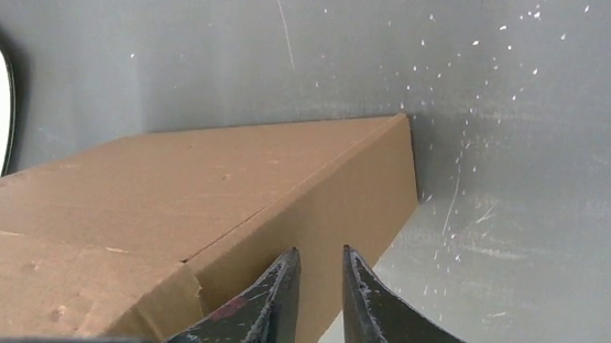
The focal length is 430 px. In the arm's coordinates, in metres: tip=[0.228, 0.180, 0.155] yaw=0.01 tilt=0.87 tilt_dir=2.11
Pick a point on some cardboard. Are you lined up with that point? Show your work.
Cardboard: at (128, 238)
Spot straight below the gripper: (440, 200)
Gap right in the image ≈ -0.056 m
Gap up in the image ≈ 0.007 m, ignoring height (the point only appears below the landing spot because of the viewpoint)
Image right, in the arm's axes = (cos(yaw), sin(yaw)) = (cos(0.01), sin(0.01)) = (1.000, 0.010)
Image up, in the arm's axes = (-sin(yaw), cos(yaw)) = (-0.010, 1.000)
Move = gap right × image right + gap up × image up = -0.056 × (1.000, 0.010) + 0.007 × (-0.010, 1.000) = (-0.056, 0.006) m
Goal = tip + move = (0.228, 0.180) + (-0.056, 0.006) = (0.172, 0.186) m
Distance to move = √((-0.056)² + 0.006²) = 0.056 m
Lined up (within 0.02 m)? 0.056 ≥ 0.02, so no
